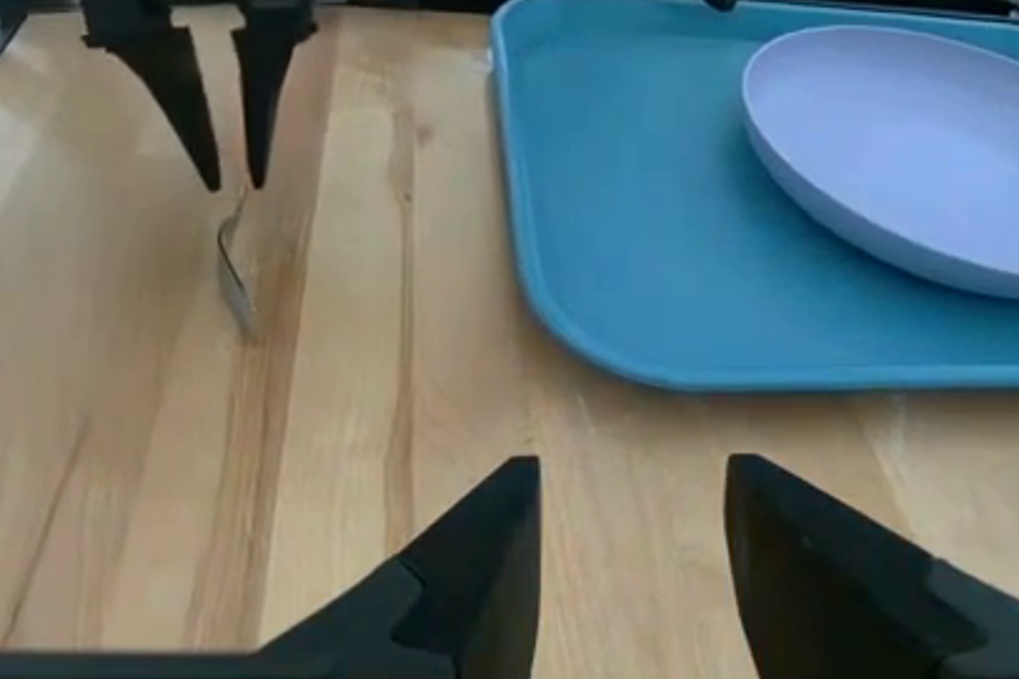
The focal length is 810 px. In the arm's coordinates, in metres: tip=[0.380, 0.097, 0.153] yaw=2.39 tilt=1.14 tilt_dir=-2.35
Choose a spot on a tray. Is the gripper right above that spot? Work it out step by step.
Tray: at (689, 281)
Spot straight below the gripper: below the picture
Error right in the picture ≈ 0.063 m
Error up in the picture ≈ 0.223 m
Picture right, in the arm's axes = (cos(yaw), sin(yaw)) = (cos(2.39), sin(2.39)) = (-0.731, 0.683)
Picture up, in the arm's axes = (-sin(yaw), cos(yaw)) = (-0.683, -0.731)
Move = error right · picture right + error up · picture up = 0.063 · (-0.731, 0.683) + 0.223 · (-0.683, -0.731) = (-0.198, -0.120) m
Goal = tip + move = (0.380, 0.097) + (-0.198, -0.120) = (0.182, -0.023) m
Length of the move = √((-0.198)² + (-0.120)²) = 0.232 m
Lined up (within 0.02 m)? 0.232 ≥ 0.02, so no
